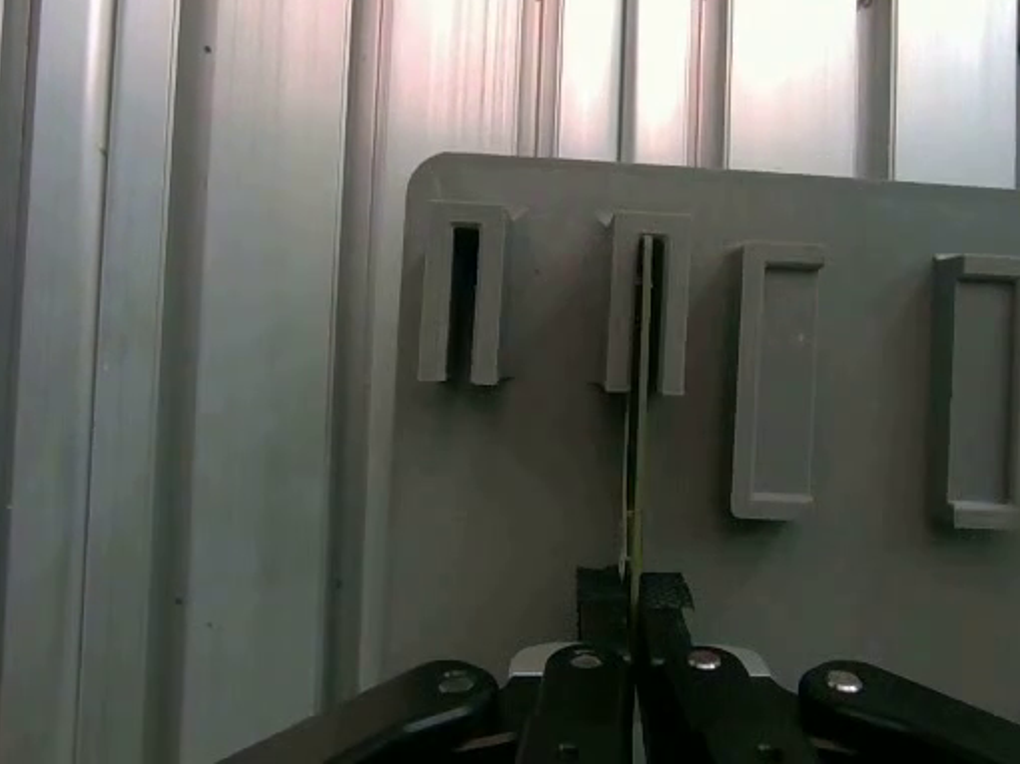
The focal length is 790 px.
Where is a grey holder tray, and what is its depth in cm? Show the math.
Position in the image: (931, 465)
Endpoints: (797, 675), (831, 179)
Size in pixels = √((831 − 797)² + (675 − 179)²) = 497 px
Actual size ≈ 11.1 cm
Depth = focal length × actual size ÷ size in pixels = 790 × 11.1 ÷ 497 = 17.6 cm
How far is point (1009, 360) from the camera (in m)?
0.169
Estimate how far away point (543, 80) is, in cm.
18.7
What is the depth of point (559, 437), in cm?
17.4
